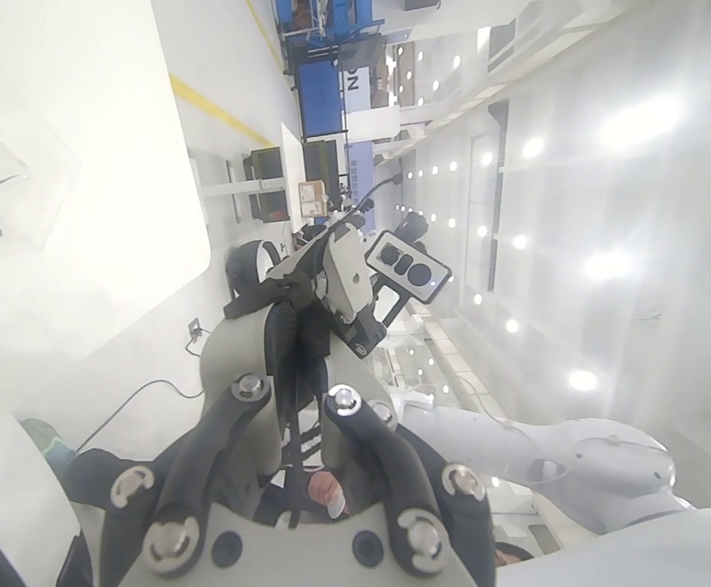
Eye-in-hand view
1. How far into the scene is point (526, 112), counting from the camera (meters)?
Around 5.37m
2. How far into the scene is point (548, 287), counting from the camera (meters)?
Around 4.92m
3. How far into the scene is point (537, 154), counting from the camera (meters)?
Around 5.20m
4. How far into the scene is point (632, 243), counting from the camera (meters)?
Around 4.06m
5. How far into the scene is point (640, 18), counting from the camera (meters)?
Around 4.20m
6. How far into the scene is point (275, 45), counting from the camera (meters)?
Around 4.60m
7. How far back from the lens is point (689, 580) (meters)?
Around 0.28m
